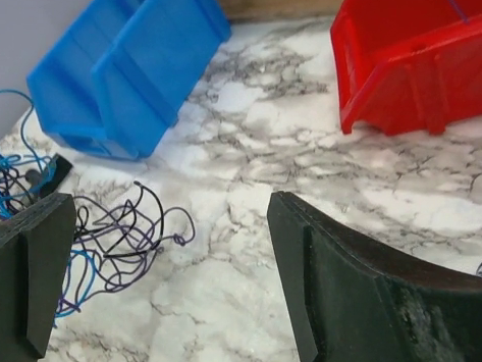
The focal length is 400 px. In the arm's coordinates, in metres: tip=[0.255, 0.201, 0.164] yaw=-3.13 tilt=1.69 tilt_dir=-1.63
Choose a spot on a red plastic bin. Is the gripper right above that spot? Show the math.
Red plastic bin: at (430, 84)
Going straight down, the gripper lands at: (306, 343)
Error right in the picture ≈ 0.121 m
Error up in the picture ≈ 0.102 m
Picture right, in the arm's axes = (cos(yaw), sin(yaw)) = (cos(-3.13), sin(-3.13)) = (-1.000, -0.012)
Picture up, in the arm's axes = (-sin(yaw), cos(yaw)) = (0.012, -1.000)
Move = error right · picture right + error up · picture up = 0.121 · (-1.000, -0.012) + 0.102 · (0.012, -1.000) = (-0.120, -0.103) m
Target = tip + move = (0.255, 0.201) + (-0.120, -0.103) = (0.135, 0.098) m
Distance to move = √((-0.120)² + (-0.103)²) = 0.158 m
Lined up (within 0.02 m)? 0.158 ≥ 0.02, so no
